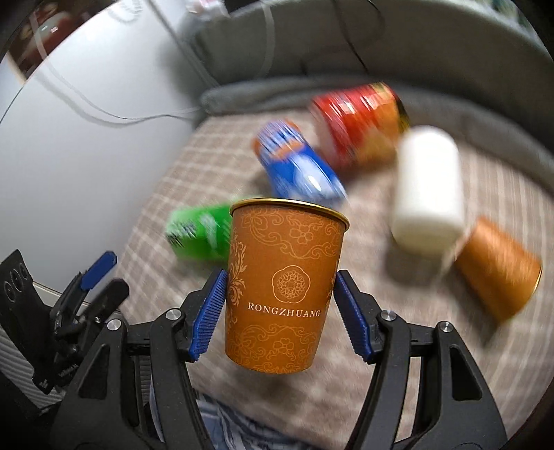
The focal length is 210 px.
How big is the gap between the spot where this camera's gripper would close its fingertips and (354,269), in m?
0.098

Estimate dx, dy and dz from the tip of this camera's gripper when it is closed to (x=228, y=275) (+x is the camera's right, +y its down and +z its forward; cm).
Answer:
(-2.7, -0.6, -2.2)

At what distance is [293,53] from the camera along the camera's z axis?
10.64 inches

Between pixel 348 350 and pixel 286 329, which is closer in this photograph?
pixel 286 329

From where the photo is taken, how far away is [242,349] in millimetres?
89

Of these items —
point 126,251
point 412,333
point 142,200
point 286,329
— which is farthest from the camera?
point 142,200

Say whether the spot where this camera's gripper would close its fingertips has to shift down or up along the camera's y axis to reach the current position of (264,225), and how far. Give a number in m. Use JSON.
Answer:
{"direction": "up", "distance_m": 0.033}

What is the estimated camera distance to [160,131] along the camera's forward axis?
15.75 inches

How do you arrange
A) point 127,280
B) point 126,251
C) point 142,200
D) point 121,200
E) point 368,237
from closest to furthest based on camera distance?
point 368,237 → point 127,280 → point 126,251 → point 121,200 → point 142,200

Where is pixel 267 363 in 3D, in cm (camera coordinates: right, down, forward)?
(-0.5, 6.8, 8.4)

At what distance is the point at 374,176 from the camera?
0.232 m

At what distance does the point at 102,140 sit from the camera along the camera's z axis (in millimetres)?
291

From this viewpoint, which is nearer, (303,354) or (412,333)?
(412,333)

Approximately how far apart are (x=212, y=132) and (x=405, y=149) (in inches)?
13.89

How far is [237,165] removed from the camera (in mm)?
314

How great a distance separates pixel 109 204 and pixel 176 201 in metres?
0.187

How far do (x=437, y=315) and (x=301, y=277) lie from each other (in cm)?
15.8

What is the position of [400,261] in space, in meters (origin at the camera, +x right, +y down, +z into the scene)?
(0.118, 0.042, 0.180)

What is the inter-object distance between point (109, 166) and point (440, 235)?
52.2 centimetres

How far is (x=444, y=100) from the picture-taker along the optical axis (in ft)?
0.607

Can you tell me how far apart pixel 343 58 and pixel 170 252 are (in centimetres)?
38.4

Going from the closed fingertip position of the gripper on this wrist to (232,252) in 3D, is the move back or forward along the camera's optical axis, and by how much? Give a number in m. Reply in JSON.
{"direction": "back", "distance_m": 0.023}

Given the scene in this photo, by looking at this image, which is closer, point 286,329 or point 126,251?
point 286,329

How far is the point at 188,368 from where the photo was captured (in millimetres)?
189

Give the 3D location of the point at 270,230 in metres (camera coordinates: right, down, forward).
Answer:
(-0.004, 0.005, 0.094)

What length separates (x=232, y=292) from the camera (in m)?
0.100
